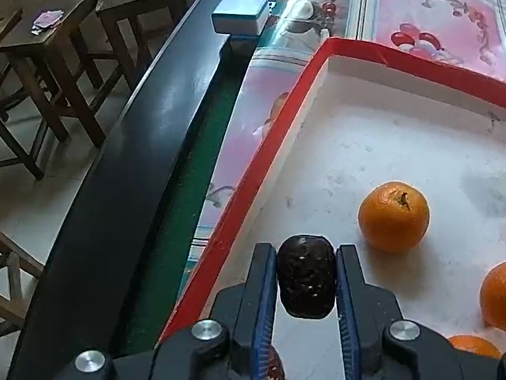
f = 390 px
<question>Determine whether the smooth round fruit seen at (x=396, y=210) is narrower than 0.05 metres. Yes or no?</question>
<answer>yes</answer>
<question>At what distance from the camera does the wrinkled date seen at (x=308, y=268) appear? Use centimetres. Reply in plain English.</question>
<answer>The depth of the wrinkled date seen at (x=308, y=268) is 11.2 centimetres.</answer>
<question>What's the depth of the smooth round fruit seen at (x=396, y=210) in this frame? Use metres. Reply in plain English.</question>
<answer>The smooth round fruit seen at (x=396, y=210) is at a depth of 0.180 metres.</answer>
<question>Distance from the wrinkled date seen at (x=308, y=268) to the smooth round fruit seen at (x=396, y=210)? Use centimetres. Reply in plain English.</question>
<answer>In the real scene, the smooth round fruit seen at (x=396, y=210) and the wrinkled date seen at (x=308, y=268) are separated by 8.0 centimetres, point to point.</answer>
